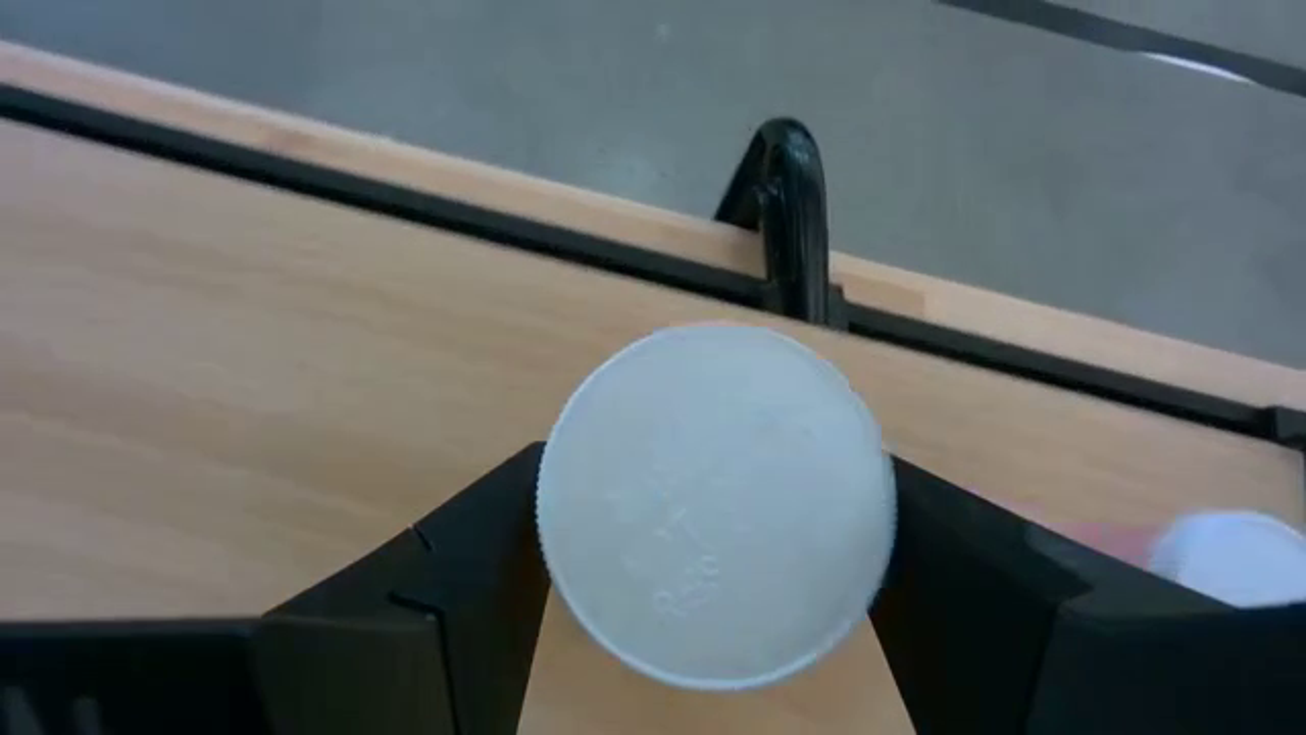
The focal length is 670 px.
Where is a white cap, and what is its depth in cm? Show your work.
Location: (715, 509)
Edge pixels: (716, 325), (716, 689)
Apparent size = 689 - 325 = 364 px
True size ≈ 4.6 cm
Distance = focal length × true size / apparent size = 670 × 4.6 / 364 = 8.5 cm
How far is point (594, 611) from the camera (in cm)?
8.3
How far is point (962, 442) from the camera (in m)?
0.161
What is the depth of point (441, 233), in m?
0.161
